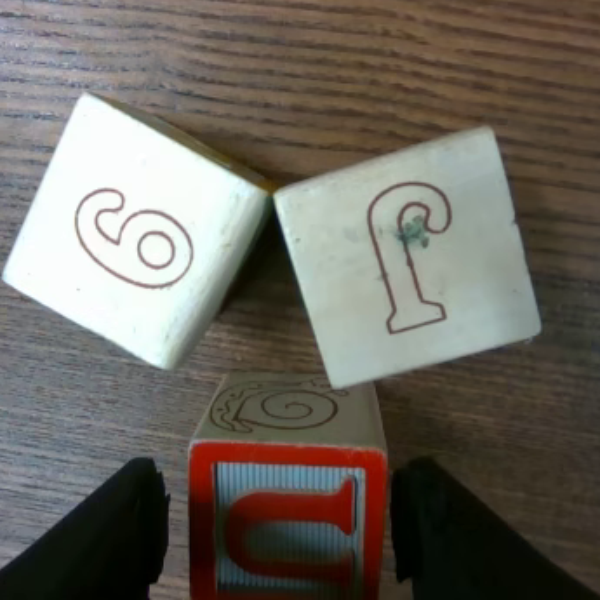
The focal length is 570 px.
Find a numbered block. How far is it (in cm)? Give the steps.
Position in the image: (148, 209)
Edge pixels: (43, 182), (230, 281)
Span in pixels = √((230 - 43)² + (281 - 182)²) = 212 px
Physical span ≈ 3.0 cm
Distance = focal length · physical span / span in pixels = 570 · 3.0 / 212 = 8.1 cm
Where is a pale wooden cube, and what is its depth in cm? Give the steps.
Position in the image: (399, 225)
Edge pixels: (301, 288), (517, 228)
Span in pixels = √((517 - 301)² + (288 - 228)²) = 224 px
Physical span ≈ 3.0 cm
Distance = focal length · physical span / span in pixels = 570 · 3.0 / 224 = 7.6 cm
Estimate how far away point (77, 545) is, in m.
0.06
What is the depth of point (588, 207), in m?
0.10
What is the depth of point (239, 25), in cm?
10.1
